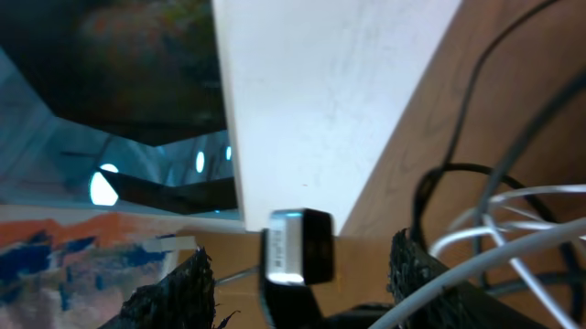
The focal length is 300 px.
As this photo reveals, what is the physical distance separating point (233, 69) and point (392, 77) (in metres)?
0.292

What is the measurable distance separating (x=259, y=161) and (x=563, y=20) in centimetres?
61.9

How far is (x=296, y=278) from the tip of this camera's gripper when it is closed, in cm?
6.9

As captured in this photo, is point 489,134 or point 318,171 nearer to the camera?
point 489,134

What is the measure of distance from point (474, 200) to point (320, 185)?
50.1 cm

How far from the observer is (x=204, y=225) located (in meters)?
1.137

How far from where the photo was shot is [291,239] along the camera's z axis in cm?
16.5

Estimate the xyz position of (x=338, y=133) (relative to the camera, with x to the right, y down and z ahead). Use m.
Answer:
(0.109, -0.066, 0.675)

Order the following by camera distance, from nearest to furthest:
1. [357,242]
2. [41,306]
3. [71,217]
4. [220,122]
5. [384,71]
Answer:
[384,71] < [220,122] < [357,242] < [41,306] < [71,217]

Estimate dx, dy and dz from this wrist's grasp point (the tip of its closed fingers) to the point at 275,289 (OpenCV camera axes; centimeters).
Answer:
(-0.8, 3.7, 7.5)

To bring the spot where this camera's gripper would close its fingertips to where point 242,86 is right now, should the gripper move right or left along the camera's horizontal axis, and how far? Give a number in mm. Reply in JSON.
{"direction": "left", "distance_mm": 94}

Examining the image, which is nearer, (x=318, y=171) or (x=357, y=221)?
(x=318, y=171)

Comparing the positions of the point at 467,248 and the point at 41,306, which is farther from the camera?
the point at 41,306

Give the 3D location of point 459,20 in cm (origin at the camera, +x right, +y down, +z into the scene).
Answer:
(24.8, -21.0, 43.3)

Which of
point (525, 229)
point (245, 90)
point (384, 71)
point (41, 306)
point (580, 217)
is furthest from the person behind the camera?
point (41, 306)

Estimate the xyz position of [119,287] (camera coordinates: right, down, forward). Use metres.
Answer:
(-0.570, 0.416, 0.983)

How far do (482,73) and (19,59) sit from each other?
888mm

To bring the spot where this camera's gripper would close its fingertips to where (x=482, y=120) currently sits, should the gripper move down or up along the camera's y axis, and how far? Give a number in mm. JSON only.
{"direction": "up", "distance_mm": 89}

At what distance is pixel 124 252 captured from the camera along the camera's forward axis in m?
1.053

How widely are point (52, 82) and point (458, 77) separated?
84.9cm

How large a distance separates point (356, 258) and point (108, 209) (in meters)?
0.948

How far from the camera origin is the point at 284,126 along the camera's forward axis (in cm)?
66.5

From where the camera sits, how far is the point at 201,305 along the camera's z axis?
0.091 metres

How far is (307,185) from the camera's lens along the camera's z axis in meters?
0.856

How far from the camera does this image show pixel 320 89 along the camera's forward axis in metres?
0.576

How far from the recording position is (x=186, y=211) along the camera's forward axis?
1.158 m

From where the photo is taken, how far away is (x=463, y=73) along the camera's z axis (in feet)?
1.356
